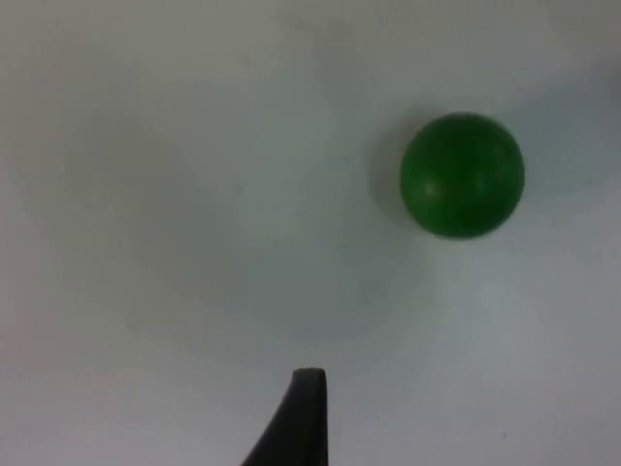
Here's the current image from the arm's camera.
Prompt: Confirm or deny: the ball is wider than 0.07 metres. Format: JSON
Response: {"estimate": false}

